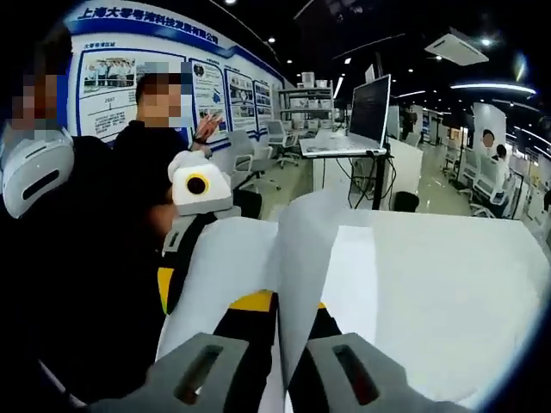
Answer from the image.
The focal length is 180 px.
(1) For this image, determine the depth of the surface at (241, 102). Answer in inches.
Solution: 99.9 in
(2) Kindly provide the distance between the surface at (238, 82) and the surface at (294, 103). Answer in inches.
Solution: 108.4 in
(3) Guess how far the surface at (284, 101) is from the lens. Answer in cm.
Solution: 458.6 cm
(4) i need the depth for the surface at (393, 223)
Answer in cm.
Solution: 37.5 cm
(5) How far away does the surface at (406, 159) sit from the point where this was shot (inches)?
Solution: 55.4 in
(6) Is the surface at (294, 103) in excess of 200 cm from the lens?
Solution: yes
